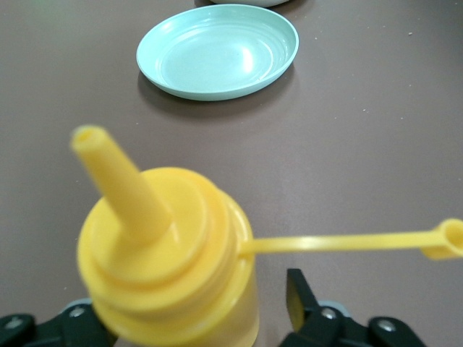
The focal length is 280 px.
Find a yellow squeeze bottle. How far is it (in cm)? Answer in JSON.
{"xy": [166, 261], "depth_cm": 7.5}
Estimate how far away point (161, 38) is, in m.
0.378
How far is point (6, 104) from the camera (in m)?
0.344
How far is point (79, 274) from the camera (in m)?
0.214
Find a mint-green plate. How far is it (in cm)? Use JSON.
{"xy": [218, 51], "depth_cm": 36.9}
